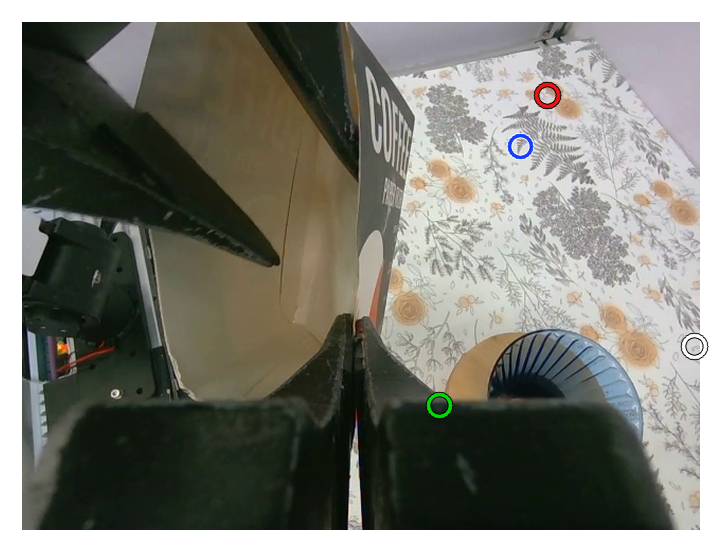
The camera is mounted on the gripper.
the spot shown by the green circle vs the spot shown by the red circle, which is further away The spot shown by the red circle
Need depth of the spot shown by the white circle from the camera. 47.3 cm
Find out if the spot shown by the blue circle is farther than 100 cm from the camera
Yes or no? No
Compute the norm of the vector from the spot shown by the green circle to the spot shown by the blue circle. 61.9 cm
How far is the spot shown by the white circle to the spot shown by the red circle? 39.9 cm
